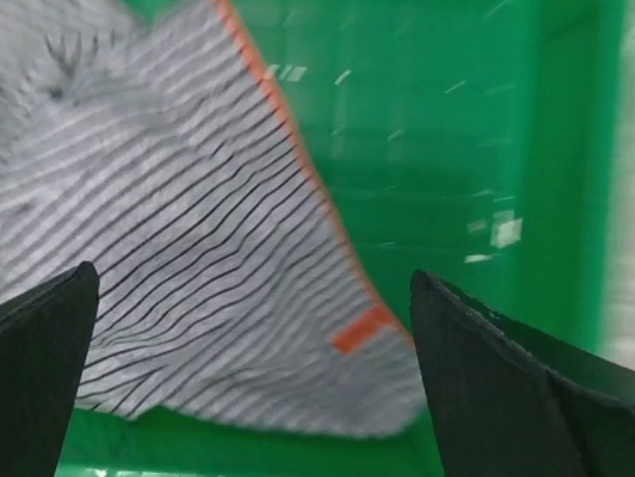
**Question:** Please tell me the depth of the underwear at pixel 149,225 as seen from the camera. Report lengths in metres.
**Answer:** About 0.219 metres from the camera.

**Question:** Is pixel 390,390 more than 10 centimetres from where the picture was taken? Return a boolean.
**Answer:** True

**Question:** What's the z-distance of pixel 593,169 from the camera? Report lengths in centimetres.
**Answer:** I'd say 22.0 centimetres.

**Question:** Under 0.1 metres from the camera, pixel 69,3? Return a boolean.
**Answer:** False

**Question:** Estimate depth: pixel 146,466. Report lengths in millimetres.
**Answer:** Around 202 millimetres.

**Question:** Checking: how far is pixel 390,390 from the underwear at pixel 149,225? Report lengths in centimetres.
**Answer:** The distance is about 12.5 centimetres.

